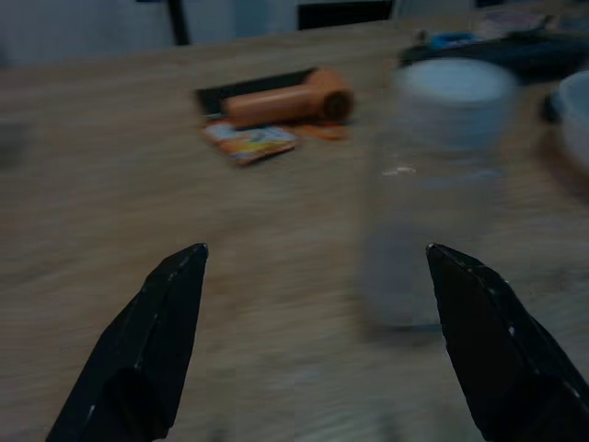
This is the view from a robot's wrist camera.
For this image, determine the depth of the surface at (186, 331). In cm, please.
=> Approximately 8.7 cm.
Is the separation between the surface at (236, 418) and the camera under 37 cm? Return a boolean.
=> True
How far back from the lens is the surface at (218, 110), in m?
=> Approximately 0.387 m.
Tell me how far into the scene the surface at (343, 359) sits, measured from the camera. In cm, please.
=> Approximately 18.7 cm.
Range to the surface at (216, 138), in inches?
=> Approximately 13.9 in.
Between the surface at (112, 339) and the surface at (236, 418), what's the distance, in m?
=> Approximately 0.120 m.
